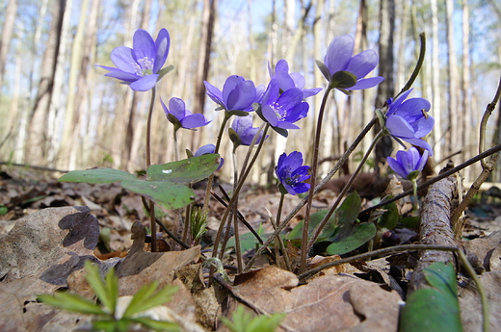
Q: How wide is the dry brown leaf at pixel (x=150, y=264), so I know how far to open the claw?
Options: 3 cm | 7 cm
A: 3 cm
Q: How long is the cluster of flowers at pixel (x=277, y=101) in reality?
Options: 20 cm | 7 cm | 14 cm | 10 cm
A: 14 cm
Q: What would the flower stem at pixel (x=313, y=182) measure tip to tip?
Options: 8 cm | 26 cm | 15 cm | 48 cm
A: 8 cm
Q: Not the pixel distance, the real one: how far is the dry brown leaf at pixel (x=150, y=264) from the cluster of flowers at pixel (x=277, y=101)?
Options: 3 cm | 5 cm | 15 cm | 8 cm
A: 8 cm
